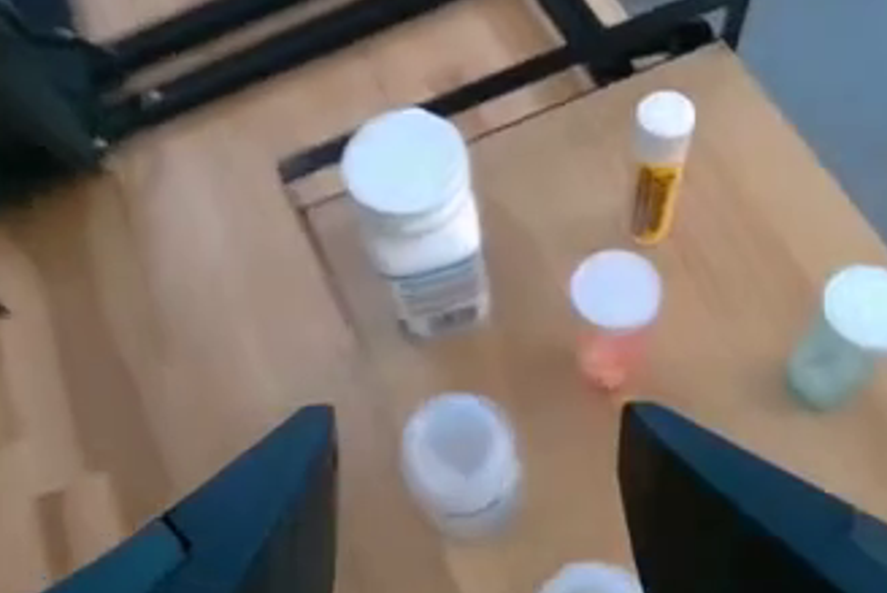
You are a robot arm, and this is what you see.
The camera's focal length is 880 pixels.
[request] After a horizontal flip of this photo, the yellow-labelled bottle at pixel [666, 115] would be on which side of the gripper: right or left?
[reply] left
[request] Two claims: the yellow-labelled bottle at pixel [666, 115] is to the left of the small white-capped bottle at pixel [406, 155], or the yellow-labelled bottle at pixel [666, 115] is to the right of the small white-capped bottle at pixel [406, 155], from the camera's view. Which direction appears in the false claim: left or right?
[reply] left
